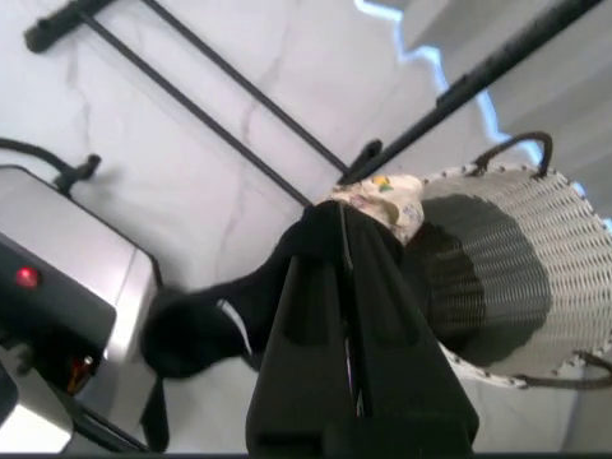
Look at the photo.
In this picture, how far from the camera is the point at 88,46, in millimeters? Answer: 900 mm
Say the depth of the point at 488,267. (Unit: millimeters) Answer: 916 mm
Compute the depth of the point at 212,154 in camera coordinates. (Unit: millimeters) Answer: 951 mm
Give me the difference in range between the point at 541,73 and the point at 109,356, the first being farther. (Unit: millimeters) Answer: 480 mm
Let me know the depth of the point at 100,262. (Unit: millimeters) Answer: 600 mm
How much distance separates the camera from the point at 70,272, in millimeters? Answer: 584 mm
